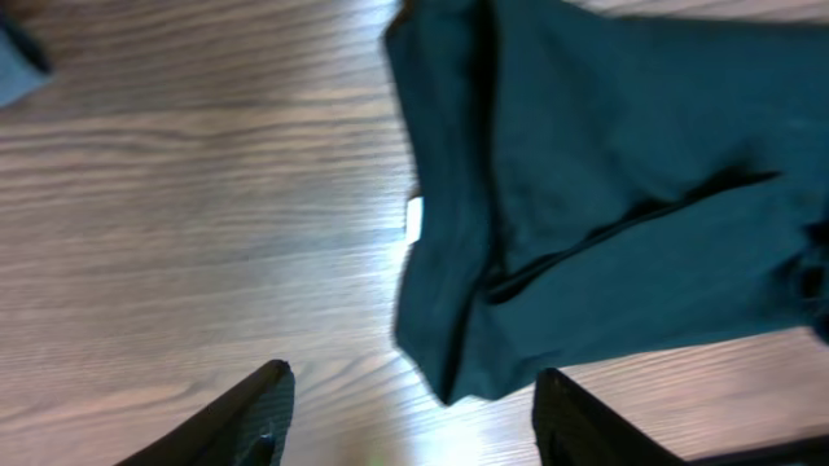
1. For the fingertips to meet the fabric near (619,136), what sideways, vertical and forward/back shift is required?
right 99 millimeters, then up 25 millimeters, then forward 132 millimeters
